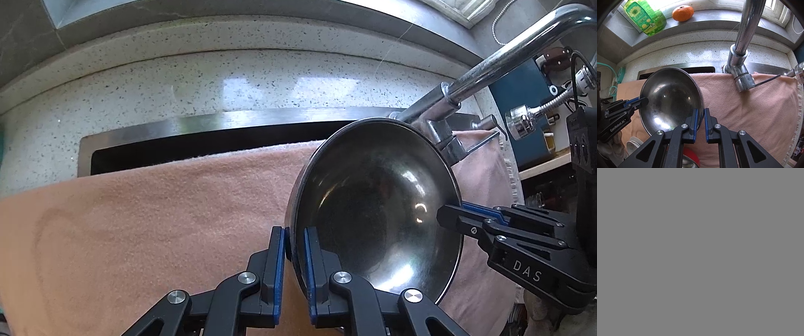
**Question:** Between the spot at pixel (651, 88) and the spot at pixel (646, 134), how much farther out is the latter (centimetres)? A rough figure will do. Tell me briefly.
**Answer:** That's about 4 cm.

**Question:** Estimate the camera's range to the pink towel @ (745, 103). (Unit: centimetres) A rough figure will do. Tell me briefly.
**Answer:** Its depth is about 16 cm.

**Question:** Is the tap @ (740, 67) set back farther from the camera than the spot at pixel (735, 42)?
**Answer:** no

